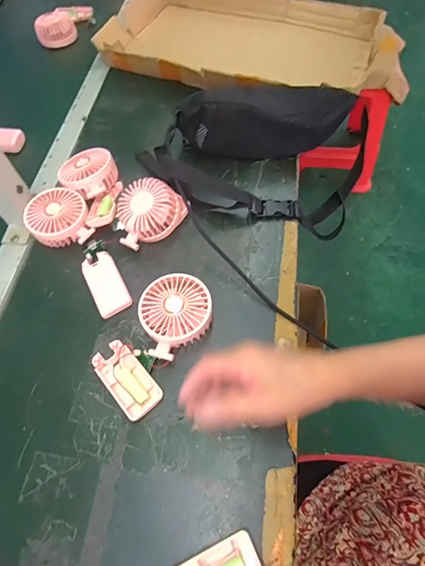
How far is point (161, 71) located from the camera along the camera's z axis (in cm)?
70.0

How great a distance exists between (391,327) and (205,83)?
3.367 ft

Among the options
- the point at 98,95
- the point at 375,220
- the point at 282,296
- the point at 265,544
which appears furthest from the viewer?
the point at 375,220

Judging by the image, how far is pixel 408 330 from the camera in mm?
1254

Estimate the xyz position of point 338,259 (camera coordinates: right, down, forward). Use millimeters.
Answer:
(487, -92, 1363)

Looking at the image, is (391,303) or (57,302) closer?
(57,302)

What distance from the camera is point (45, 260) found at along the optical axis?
0.521m

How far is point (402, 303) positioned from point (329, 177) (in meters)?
0.596

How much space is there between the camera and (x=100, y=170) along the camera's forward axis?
53.5 cm

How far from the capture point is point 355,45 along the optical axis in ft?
2.508

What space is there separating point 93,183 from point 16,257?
0.522 ft

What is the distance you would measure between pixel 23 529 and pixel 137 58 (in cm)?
78.4

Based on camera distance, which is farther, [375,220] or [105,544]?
[375,220]

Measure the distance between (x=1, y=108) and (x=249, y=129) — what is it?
3.163ft

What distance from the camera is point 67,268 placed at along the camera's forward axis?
1.683 ft

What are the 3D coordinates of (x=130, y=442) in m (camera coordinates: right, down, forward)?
(-0.091, 0.177, 0.391)

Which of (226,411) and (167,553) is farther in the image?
(167,553)

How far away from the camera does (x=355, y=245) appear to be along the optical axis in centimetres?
138.7

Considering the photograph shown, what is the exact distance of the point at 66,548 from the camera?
348mm

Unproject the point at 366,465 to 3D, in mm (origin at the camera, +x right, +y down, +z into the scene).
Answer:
(199, 236, 454)

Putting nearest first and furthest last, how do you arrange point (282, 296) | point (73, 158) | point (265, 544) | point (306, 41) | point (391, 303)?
1. point (265, 544)
2. point (282, 296)
3. point (73, 158)
4. point (306, 41)
5. point (391, 303)

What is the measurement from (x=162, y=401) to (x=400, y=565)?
257 millimetres

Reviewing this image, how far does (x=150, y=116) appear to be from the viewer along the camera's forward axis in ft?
2.170
